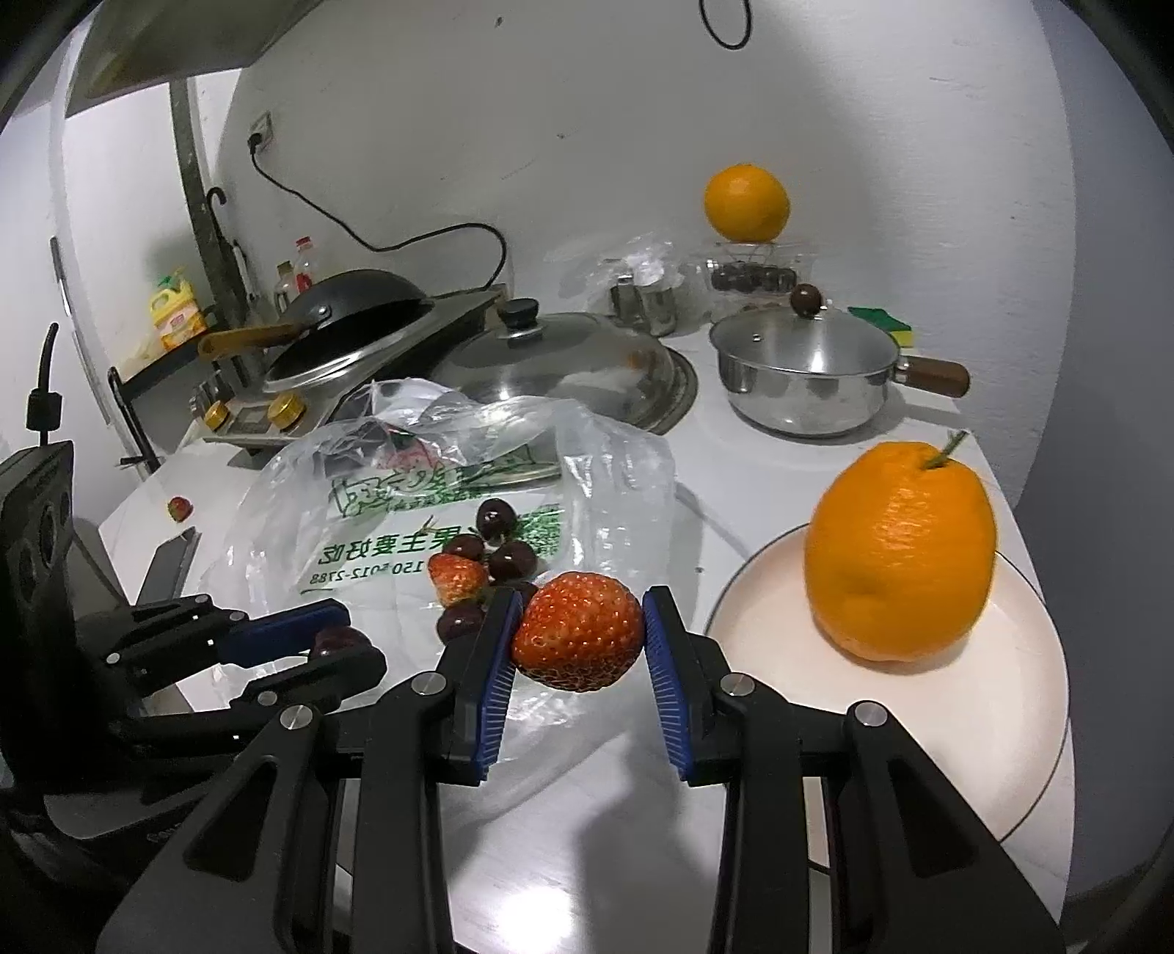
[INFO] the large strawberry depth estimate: 0.10 m
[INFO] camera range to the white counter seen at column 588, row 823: 0.15 m
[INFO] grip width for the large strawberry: 0.03 m
